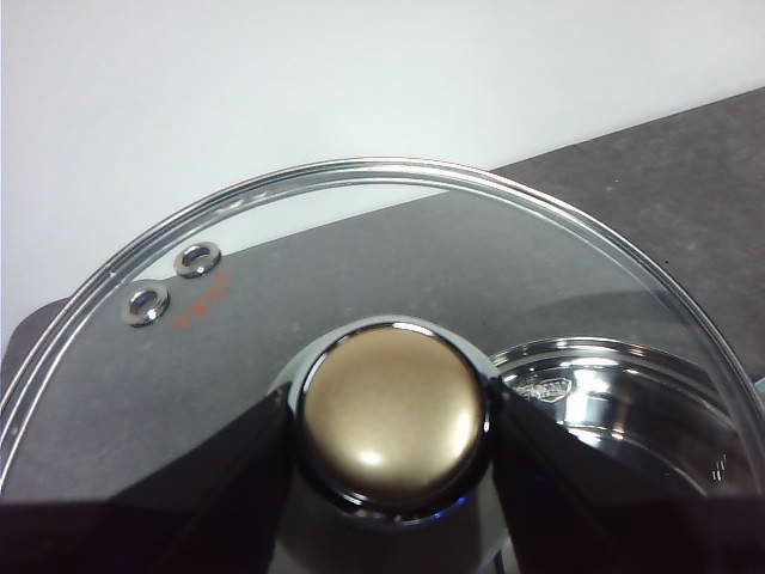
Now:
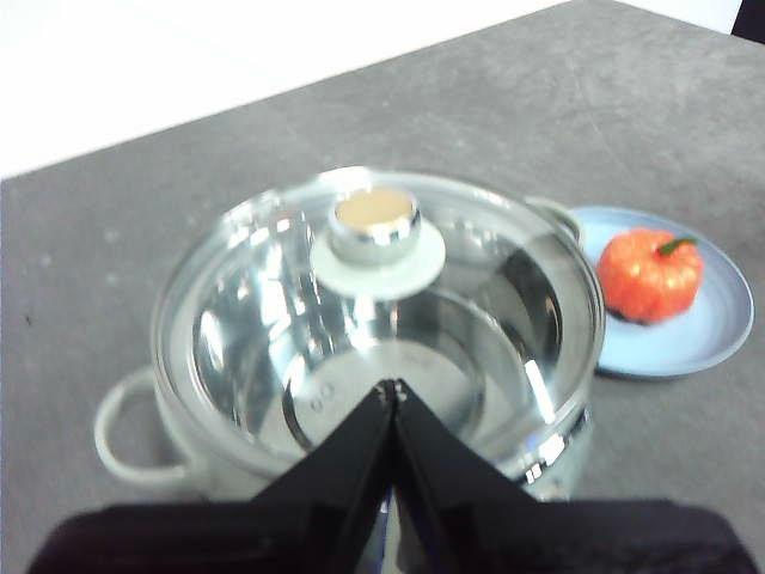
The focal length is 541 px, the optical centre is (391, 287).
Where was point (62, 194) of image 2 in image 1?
[310, 263]
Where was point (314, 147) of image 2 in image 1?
[531, 236]
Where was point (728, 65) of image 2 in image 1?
out of view
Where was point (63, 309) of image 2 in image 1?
hidden
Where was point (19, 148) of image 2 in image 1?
[280, 218]
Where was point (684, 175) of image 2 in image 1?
out of view
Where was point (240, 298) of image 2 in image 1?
hidden
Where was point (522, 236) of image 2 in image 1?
out of view
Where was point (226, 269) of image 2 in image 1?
hidden
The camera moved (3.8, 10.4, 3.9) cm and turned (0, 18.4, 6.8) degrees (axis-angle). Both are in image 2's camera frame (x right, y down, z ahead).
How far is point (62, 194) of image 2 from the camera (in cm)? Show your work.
In image 1: (310, 263)
Lens distortion: small
Without the rotation = (310, 263) rotated by (0, -18.4, -6.8) degrees = (114, 282)
Shift in y = 282 - 194 = 88 px
Pixels from centre = 282 - 287 = -5 px
Depth = (focal length · move down - pixels from centre · move ahead) / shift = (541 · 10.4 - (-5) · 3.9) / 88 = (5626.4 - (-19.5)) / 88 = 5645.9 / 88 = 64.2 cm
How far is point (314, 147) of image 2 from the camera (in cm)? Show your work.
In image 1: (531, 236)
Lens distortion: small
Without the rotation = (531, 236) rotated by (0, -18.4, -6.8) degrees = (348, 232)
Shift in y = 232 - 147 = 85 px
Pixels from centre = 232 - 287 = -55 px
Depth = (focal length · move down - pixels from centre · move ahead) / shift = (541 · 10.4 - (-55) · 3.9) / 85 = (5626.4 - (-214.5)) / 85 = 5840.9 / 85 = 68.7 cm
